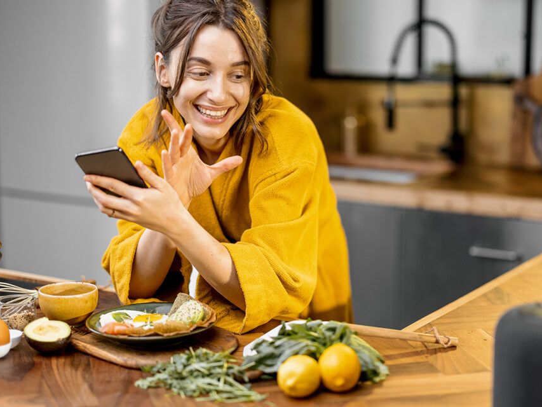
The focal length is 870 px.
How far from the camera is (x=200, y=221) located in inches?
77.0

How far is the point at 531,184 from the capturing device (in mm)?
3296

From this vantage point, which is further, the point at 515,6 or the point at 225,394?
the point at 515,6

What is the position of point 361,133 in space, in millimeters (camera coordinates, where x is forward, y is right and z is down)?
(4044, 421, -328)

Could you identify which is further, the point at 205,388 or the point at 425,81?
the point at 425,81

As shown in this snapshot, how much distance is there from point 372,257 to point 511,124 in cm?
91

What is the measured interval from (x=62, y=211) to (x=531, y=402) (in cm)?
298

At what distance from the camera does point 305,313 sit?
209cm

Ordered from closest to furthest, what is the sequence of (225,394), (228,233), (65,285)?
(225,394) < (65,285) < (228,233)

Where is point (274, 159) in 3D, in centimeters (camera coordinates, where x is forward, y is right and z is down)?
(185, 1, -9)

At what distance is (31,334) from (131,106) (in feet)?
7.14

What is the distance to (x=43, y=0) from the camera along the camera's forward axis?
12.2ft

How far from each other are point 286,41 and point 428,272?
145cm

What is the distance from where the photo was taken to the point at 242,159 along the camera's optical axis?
5.95ft

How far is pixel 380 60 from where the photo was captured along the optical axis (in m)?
3.96

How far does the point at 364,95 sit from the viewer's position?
13.2 ft

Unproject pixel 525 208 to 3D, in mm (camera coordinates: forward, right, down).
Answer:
(2999, 887, 19)

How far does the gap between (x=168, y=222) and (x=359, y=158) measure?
8.13ft

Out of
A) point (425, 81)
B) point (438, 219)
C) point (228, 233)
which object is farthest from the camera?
point (425, 81)

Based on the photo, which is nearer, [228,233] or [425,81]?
[228,233]

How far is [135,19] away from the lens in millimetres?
3464

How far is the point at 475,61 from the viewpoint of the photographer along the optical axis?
3734 mm

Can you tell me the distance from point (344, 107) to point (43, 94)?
4.46ft
